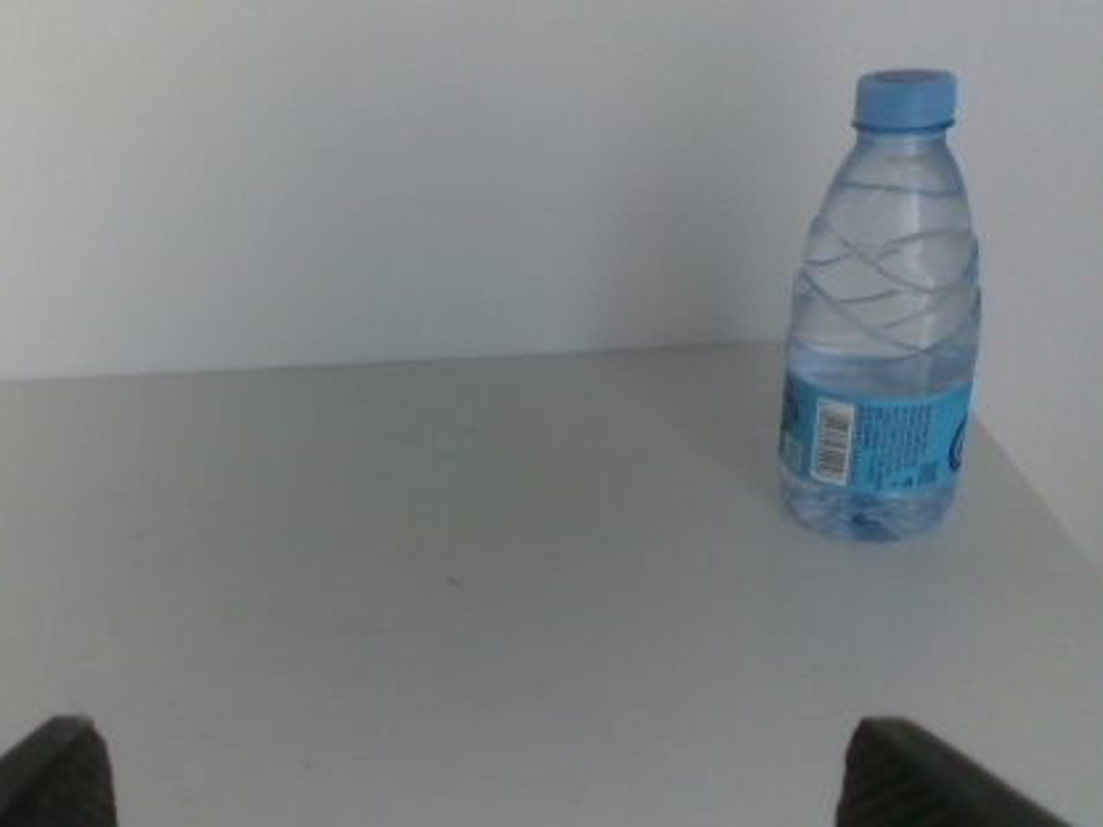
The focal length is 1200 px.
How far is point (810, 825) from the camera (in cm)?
32.9
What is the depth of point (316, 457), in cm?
55.7
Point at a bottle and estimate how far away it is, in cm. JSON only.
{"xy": [884, 316], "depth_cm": 40.6}
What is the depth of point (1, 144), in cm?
59.4
